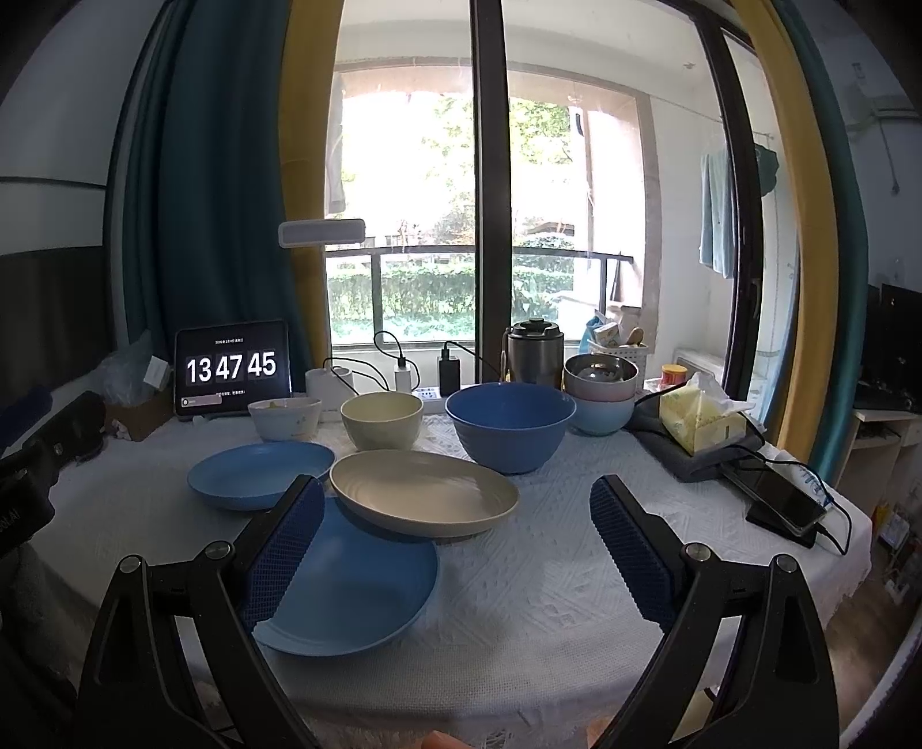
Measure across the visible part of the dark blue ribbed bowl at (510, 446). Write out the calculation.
Real size ~ 12.6 cm
Opposite edges: (455, 428), (565, 428)
Size in the image = 565 - 455 = 110 px
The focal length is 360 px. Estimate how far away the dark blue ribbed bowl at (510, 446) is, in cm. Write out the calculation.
Depth = focal length * real size / size in the image = 360 * 12.6 / 110 = 41.2 cm
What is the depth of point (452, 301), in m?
2.191
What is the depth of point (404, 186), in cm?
168.5
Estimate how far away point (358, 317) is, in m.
2.176
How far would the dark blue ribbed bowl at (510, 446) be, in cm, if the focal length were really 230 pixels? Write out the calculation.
Depth = focal length * real size / size in the image = 230 * 12.6 / 110 = 26.3 cm
